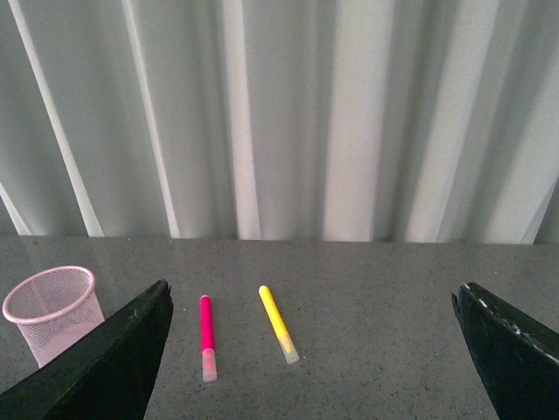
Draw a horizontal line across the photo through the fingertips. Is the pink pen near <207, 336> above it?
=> no
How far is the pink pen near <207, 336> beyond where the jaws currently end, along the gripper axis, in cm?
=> 22.8 cm
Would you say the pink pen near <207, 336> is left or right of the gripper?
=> left
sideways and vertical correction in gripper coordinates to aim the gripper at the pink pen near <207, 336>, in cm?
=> 10.1 cm to the left, 28.5 cm down
